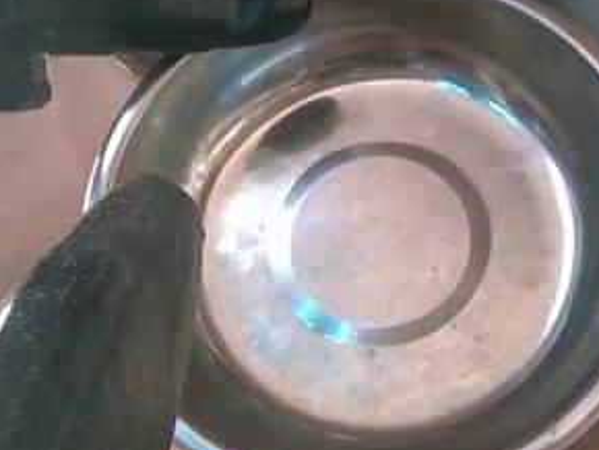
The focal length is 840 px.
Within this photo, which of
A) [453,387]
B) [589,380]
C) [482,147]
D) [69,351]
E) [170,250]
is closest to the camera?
[69,351]

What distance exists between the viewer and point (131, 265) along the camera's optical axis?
0.263 feet

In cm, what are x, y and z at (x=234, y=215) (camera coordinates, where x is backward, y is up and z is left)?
(-23.0, 0.3, 1.8)

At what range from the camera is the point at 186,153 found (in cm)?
23.1

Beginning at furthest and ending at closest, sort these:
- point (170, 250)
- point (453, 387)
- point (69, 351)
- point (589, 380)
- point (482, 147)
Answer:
point (482, 147) > point (453, 387) > point (589, 380) > point (170, 250) > point (69, 351)

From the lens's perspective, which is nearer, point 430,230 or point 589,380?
point 589,380

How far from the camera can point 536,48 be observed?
0.209 metres

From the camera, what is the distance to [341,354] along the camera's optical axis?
21.1 centimetres

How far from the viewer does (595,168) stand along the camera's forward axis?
20.3 centimetres

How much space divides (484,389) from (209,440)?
67 mm

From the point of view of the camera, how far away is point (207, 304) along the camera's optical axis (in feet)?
0.722

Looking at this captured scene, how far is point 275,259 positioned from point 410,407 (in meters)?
0.052

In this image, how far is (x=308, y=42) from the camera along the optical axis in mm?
234

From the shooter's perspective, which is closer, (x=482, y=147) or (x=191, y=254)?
(x=191, y=254)

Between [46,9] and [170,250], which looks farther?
[46,9]

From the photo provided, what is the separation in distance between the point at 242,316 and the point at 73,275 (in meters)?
0.143

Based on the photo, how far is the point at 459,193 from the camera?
0.225 metres

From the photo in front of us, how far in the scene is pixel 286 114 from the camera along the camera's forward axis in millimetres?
237

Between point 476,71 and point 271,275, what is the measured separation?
0.079 metres

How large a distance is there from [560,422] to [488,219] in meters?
0.062

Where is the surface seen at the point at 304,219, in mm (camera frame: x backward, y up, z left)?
(-227, 2, -1)

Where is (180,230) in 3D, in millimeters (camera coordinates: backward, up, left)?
(-96, 0, 14)

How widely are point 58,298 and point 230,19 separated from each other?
15.4 cm
